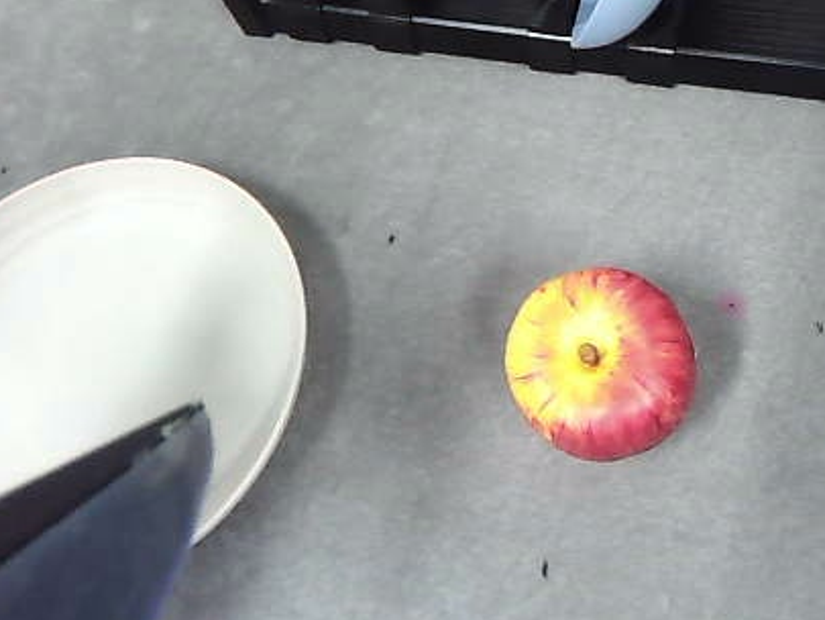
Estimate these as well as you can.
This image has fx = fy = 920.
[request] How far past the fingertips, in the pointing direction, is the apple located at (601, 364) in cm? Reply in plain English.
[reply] To be level with the apple located at (601, 364), the gripper must still advance 17.6cm.
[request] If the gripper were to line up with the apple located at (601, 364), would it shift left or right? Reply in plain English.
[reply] To center on the apple located at (601, 364), the arm must translate right.
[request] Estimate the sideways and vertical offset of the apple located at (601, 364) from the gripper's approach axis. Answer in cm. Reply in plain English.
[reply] The alignment correction needed for the apple located at (601, 364) in the gripper's own frame is 2.0cm to the right and 8.4cm down.
